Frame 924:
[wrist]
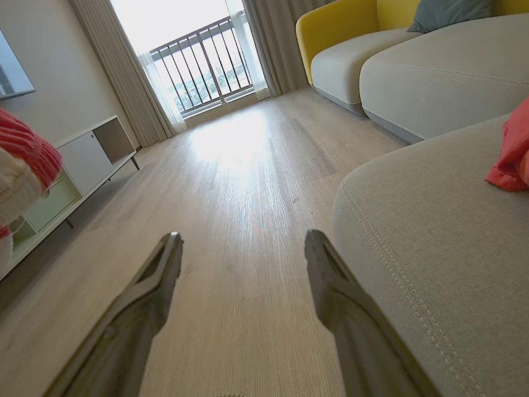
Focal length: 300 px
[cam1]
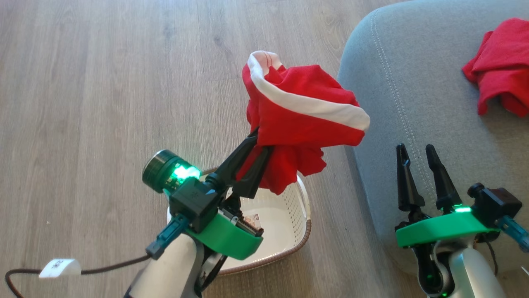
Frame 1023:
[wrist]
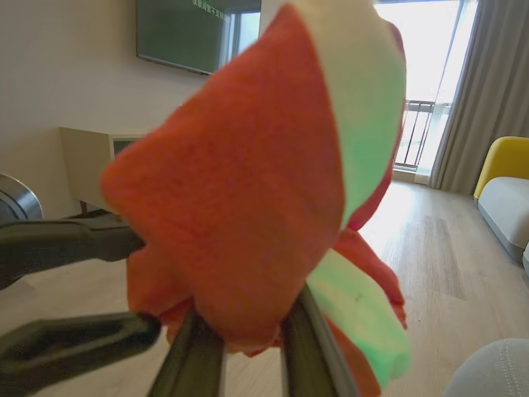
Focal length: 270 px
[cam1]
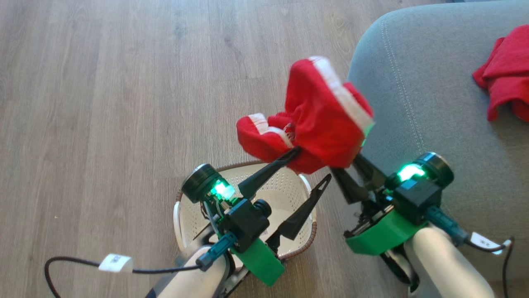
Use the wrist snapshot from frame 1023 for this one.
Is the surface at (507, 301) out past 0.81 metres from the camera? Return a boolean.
True
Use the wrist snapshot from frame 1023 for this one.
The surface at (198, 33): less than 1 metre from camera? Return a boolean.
False
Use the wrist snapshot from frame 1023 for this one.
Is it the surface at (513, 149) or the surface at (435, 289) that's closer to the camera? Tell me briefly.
The surface at (435, 289) is nearer the lens.
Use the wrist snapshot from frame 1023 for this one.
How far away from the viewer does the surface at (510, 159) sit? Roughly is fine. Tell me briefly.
The depth is 2.2 metres.
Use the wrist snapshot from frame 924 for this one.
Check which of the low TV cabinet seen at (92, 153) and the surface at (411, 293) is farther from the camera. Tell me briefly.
My answer is the low TV cabinet seen at (92, 153).
